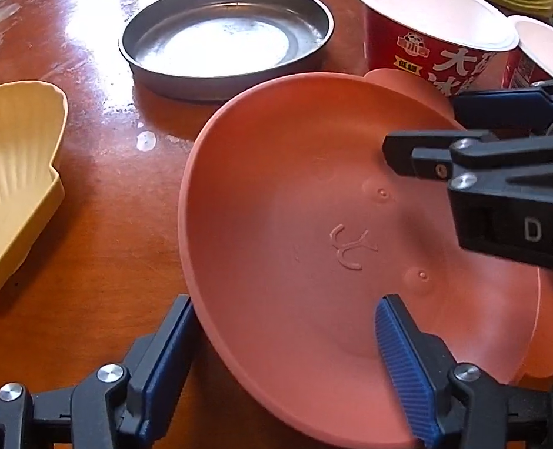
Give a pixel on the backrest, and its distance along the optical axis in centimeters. Not in this picture
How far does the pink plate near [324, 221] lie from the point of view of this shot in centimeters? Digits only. 14.4
